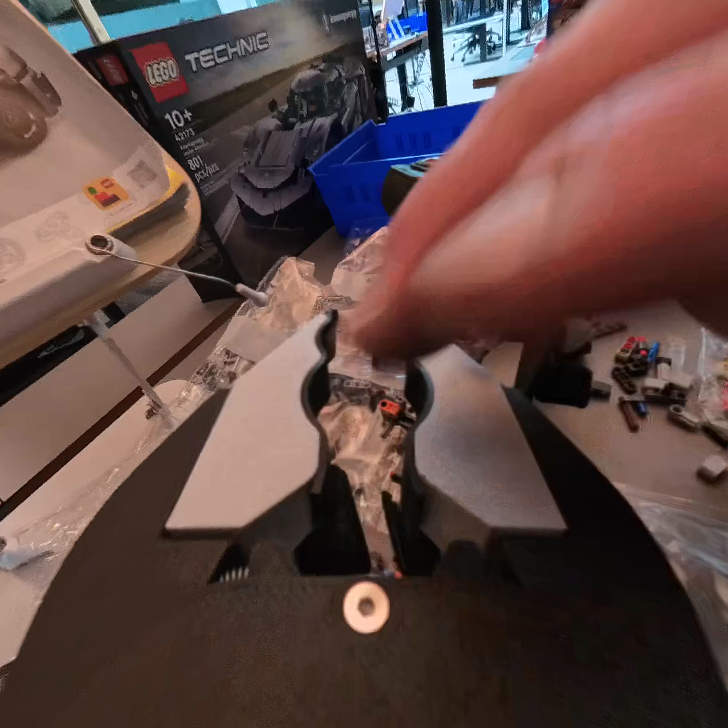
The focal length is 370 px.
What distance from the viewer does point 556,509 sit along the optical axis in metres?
0.066

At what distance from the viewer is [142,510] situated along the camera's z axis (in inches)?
2.64

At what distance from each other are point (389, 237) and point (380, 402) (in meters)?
0.203

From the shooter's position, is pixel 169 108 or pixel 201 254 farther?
pixel 201 254

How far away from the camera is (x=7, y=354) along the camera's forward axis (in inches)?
7.11

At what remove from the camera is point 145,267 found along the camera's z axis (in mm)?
213

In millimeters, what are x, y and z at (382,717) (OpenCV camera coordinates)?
(2, 39, 42)

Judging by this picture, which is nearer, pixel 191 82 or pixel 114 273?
pixel 114 273

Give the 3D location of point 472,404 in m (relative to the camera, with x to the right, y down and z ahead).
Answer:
(0.027, 0.010, 0.088)

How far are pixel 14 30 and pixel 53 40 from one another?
0.021 meters

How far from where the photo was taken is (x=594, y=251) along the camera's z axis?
0.053m

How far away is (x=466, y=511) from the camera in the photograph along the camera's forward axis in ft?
0.215

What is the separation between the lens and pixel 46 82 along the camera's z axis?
0.198 m

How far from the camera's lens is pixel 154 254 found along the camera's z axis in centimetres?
21.6

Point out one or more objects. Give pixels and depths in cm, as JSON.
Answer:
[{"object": "tabletop", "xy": [642, 459], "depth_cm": 22.3}, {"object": "dark lego box", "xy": [254, 127], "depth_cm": 42.2}, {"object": "blue bin", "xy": [358, 179], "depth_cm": 45.0}, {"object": "open instruction booklet", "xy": [26, 151], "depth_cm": 19.0}]

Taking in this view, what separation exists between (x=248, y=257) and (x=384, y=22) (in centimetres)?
321.7

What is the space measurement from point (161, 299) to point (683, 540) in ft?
1.943

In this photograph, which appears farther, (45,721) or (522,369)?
(522,369)
